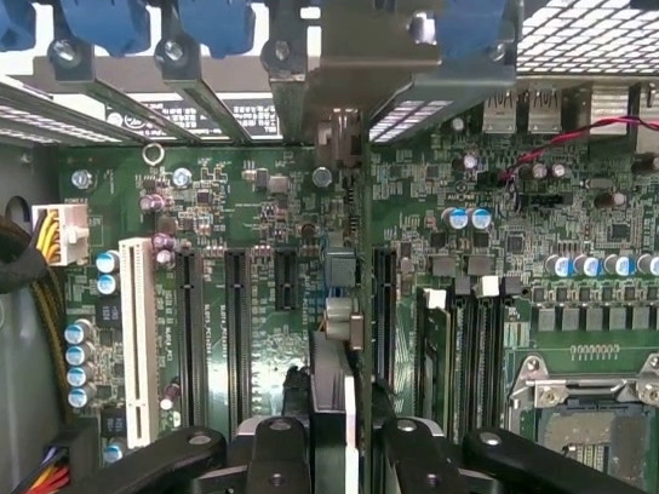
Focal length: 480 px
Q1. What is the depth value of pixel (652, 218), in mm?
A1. It's about 211 mm away.

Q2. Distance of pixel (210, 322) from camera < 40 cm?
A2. Yep

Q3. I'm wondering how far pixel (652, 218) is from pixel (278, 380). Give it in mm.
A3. ~177 mm

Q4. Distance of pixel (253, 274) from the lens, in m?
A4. Depth: 0.202 m.

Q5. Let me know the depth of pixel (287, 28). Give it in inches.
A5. 3.5 in or so.

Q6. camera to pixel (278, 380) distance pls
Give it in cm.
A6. Roughly 20.6 cm.

